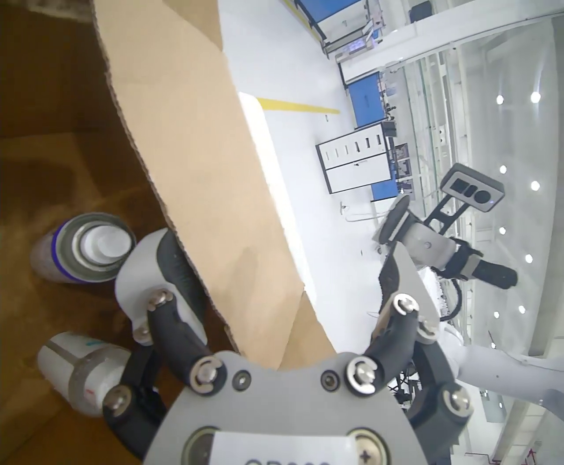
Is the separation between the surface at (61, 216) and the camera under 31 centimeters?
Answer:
yes
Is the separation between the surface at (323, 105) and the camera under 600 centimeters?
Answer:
yes
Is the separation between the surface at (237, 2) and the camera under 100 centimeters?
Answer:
no
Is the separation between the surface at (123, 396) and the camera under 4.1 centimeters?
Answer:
no
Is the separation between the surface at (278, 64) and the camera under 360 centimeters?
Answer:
yes
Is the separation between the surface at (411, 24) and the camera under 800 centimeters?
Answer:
yes
